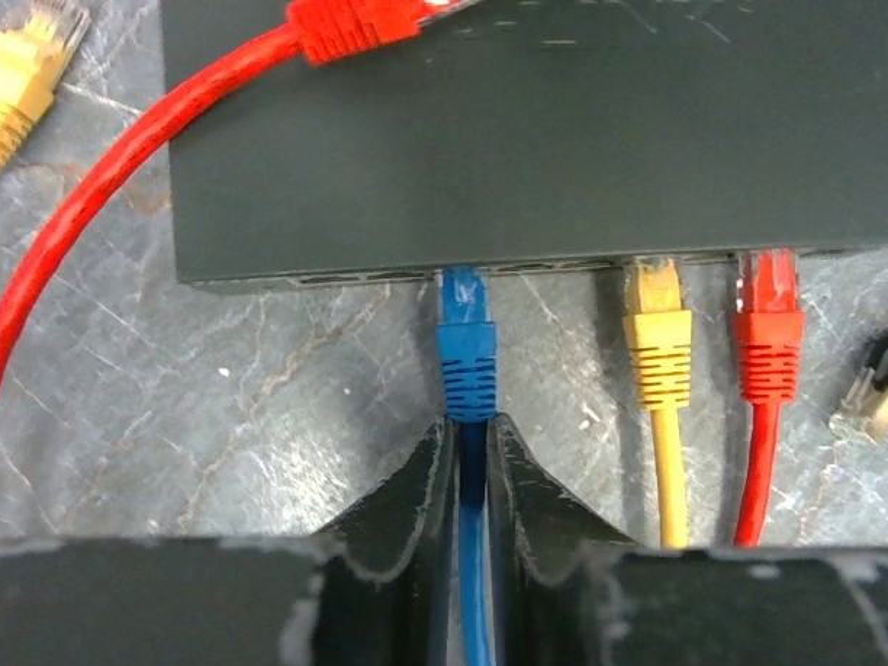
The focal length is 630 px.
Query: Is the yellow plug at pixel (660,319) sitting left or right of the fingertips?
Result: right
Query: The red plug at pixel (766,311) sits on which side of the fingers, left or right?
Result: right
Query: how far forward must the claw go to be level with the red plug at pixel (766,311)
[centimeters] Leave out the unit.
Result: 1.8
